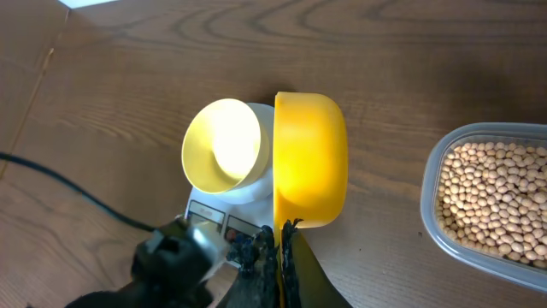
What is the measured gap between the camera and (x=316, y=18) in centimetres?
42.2

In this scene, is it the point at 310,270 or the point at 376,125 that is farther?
the point at 376,125

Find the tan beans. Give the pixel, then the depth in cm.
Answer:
(495, 201), 22.7 cm

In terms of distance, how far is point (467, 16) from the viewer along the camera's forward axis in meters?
0.327

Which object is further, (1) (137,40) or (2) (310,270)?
(1) (137,40)

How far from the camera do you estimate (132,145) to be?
543mm

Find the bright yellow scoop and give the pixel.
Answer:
(309, 158)

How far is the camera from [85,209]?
0.561m

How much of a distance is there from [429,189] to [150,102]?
50.7 centimetres

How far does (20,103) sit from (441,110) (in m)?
1.028

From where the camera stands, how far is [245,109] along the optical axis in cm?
33.6

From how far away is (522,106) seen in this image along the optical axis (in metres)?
0.281

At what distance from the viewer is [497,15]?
312 mm

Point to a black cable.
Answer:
(64,180)

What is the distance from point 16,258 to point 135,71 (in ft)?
1.672

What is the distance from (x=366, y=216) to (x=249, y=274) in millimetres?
283

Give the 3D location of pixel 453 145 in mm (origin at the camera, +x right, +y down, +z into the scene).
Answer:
(163, -7, 245)

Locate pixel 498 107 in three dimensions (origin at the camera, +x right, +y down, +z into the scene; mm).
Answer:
(240, -47, 290)

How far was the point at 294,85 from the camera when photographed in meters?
0.410

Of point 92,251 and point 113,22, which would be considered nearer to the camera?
point 92,251
